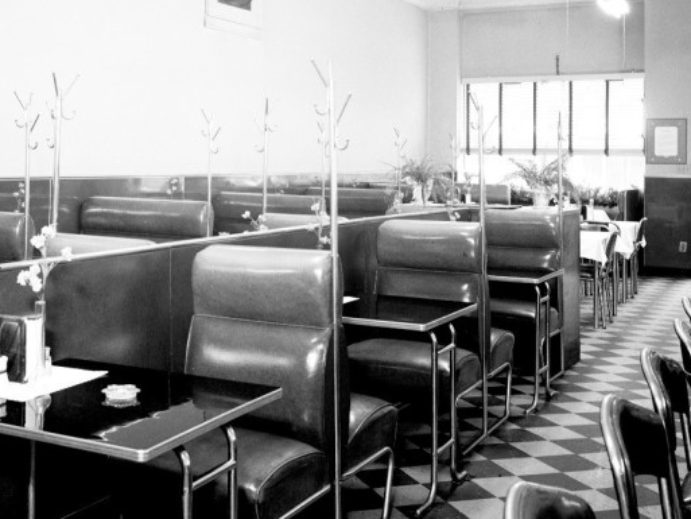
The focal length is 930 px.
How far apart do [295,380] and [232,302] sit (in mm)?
403

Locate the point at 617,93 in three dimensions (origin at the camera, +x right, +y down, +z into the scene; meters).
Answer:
(3.77, -2.32, 13.56)

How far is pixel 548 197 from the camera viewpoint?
9.13 meters

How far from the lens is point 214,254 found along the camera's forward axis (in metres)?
3.45

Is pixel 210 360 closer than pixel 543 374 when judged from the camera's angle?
Yes

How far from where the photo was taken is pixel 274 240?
460 centimetres

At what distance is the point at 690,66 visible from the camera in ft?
39.9

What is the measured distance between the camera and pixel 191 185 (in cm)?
844

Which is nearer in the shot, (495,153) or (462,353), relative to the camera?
(462,353)

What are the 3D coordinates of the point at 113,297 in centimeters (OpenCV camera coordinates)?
(-82, 13, 323)

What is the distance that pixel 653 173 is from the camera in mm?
12409

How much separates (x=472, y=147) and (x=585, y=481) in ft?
33.1

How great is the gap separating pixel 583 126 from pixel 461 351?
9793 millimetres

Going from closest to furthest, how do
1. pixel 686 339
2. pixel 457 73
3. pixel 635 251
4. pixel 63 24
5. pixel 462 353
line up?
pixel 686 339 < pixel 462 353 < pixel 63 24 < pixel 635 251 < pixel 457 73

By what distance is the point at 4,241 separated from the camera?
4.15 m

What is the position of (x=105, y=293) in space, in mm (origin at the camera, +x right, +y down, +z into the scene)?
(-840, 118, 3198)

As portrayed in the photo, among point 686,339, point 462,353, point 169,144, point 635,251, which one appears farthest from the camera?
point 635,251

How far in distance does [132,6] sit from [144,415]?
19.7 ft

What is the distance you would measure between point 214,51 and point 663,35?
6.27 meters

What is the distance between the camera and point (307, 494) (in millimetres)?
3084

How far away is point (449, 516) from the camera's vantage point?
13.0ft

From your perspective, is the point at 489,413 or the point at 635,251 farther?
the point at 635,251

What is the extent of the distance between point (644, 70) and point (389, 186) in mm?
4569
